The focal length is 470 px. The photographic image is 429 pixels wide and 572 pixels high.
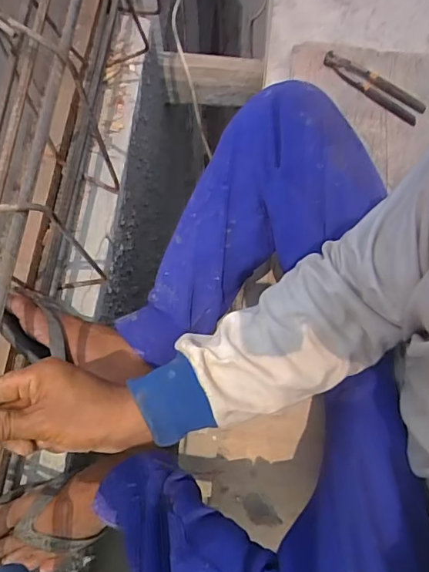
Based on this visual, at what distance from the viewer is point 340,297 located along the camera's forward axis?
398mm

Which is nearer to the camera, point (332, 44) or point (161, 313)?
point (161, 313)

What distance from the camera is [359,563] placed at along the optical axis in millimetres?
342

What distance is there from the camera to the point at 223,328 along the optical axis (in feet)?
1.392

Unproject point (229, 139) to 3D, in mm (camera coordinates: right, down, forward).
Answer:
(20, -188, 603)

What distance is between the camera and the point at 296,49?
0.989 metres

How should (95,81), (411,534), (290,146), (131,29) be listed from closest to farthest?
(411,534)
(290,146)
(95,81)
(131,29)

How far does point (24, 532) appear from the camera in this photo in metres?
0.549

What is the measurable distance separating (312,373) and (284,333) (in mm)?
45

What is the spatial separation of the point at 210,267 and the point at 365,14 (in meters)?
0.789

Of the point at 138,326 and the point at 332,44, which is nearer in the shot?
the point at 138,326

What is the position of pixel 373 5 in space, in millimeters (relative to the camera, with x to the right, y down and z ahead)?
(352, -617, 1031)

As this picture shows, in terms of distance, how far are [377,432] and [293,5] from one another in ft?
3.217

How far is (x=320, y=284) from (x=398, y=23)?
35.10 inches

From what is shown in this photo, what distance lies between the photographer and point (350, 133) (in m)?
0.565

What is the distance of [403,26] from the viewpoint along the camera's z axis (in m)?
1.014

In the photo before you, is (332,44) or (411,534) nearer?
(411,534)

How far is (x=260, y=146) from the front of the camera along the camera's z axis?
569 mm

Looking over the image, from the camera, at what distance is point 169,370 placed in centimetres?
39.8

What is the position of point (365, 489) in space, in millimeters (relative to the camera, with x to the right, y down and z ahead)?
(129, 174, 398)

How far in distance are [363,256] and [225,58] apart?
841 millimetres

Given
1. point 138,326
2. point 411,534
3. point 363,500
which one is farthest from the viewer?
point 138,326

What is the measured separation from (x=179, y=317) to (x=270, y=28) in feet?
2.461
